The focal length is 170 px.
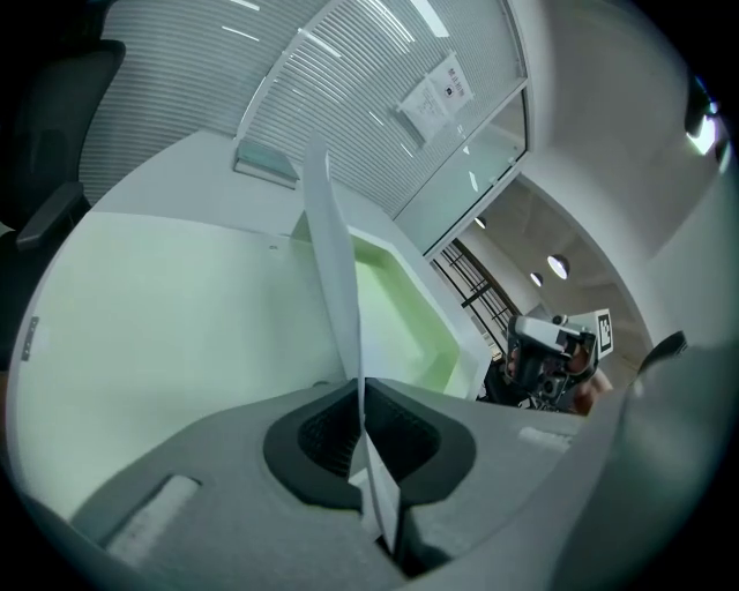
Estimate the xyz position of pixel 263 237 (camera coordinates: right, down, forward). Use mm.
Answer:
(-156, -86, 235)

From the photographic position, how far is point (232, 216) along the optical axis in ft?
0.727

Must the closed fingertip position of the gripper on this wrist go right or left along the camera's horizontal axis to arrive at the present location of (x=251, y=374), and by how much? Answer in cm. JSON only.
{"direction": "left", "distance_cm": 10.5}

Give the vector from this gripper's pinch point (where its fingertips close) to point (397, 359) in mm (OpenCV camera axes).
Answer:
(37, 44, 134)

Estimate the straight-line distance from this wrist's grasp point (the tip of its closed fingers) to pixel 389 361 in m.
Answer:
0.131

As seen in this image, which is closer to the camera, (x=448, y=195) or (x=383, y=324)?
(x=383, y=324)

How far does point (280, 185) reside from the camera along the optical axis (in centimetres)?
39.6

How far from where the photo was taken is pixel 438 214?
1553mm

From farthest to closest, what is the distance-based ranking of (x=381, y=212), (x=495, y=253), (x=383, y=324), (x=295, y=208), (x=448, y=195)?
(x=495, y=253)
(x=448, y=195)
(x=381, y=212)
(x=295, y=208)
(x=383, y=324)

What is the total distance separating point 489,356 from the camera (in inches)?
21.16

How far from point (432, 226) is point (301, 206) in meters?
1.614

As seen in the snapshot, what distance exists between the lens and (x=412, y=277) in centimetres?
33.8

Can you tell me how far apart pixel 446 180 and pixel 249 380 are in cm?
166.3

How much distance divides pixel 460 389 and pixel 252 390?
0.218 metres

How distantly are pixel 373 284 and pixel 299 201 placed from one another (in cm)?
29.6

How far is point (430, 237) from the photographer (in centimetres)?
184.9

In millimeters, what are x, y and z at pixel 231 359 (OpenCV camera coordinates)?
(-113, 55, 119)

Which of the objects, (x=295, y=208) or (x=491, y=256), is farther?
(x=491, y=256)

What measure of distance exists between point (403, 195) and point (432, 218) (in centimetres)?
56.8

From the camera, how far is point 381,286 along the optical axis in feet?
1.171

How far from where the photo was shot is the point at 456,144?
0.945m

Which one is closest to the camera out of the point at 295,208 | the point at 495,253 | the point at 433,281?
the point at 295,208

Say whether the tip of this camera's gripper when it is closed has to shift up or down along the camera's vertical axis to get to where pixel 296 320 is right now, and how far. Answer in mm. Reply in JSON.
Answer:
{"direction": "up", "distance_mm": 23}

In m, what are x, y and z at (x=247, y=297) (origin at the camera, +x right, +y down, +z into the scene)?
(-0.127, 0.004, 0.164)

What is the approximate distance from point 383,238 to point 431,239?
1.507 metres

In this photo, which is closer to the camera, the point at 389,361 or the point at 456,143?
the point at 389,361

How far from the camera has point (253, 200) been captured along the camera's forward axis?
11.11 inches
